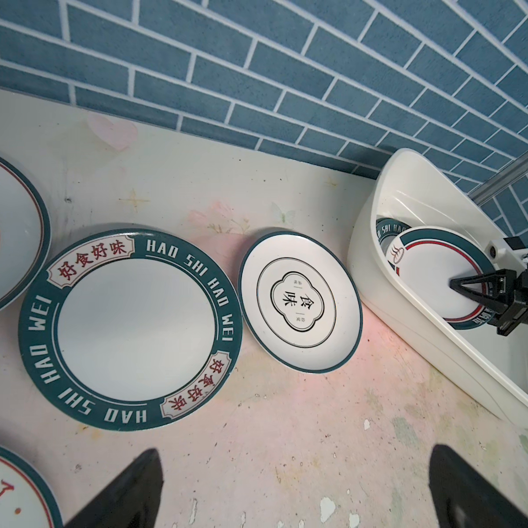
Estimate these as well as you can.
How far forward until the jaws are level with the green-ringed plate near [431, 270]?
Approx. 0.365 metres.
how far left-right is the green-ringed plate near [431, 270] relative to the hand
Right 0.216 metres.
I need the approach-axis distance from the fingertips to the quatrefoil plate near [299, 299].
Approx. 0.268 metres.
What's the lateral misalignment of the quatrefoil plate near [299, 299] relative to the jaws?
Right 0.004 metres.
